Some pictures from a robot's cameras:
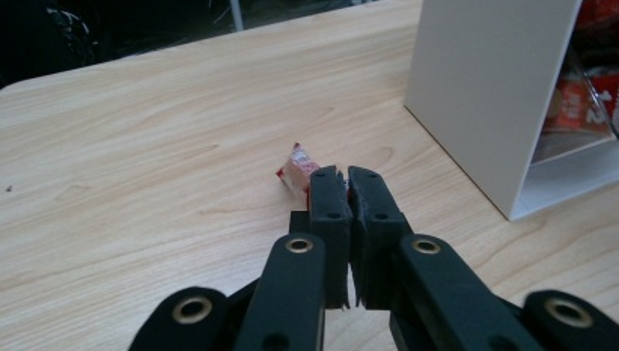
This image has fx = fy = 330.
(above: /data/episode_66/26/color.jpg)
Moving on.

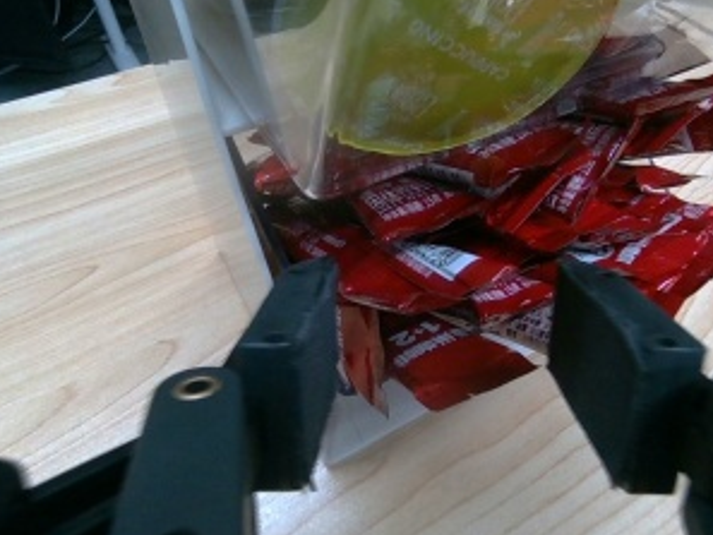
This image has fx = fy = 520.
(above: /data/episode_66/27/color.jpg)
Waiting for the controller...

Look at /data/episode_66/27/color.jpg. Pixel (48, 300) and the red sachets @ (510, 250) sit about 21.7cm from each other.
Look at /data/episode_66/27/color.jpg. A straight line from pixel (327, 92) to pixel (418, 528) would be 15.7cm long.
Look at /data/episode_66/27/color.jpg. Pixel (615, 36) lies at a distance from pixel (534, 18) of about 2.7cm.
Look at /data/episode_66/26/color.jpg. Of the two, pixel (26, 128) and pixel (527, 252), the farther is pixel (26, 128).
